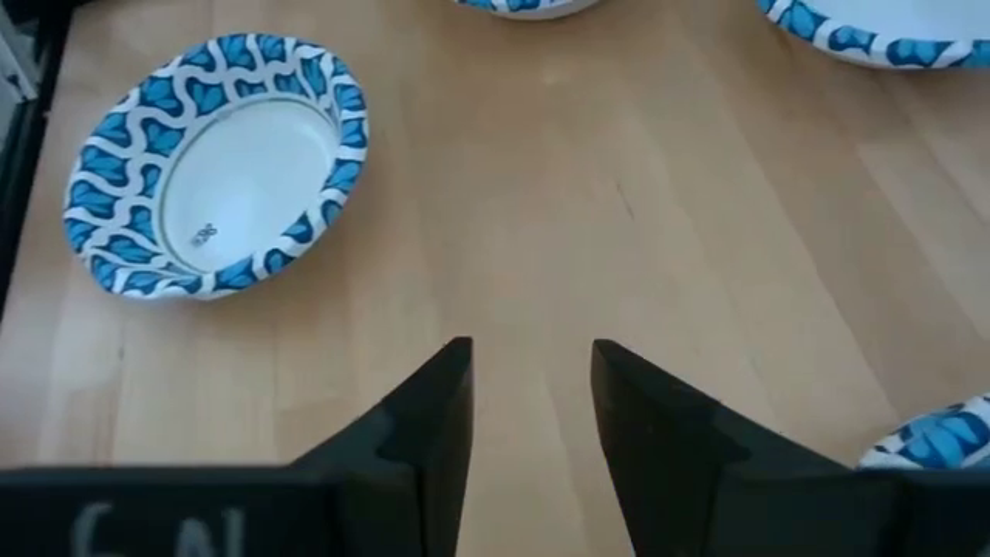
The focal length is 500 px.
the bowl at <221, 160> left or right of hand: left
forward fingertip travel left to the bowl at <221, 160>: 9.8 in
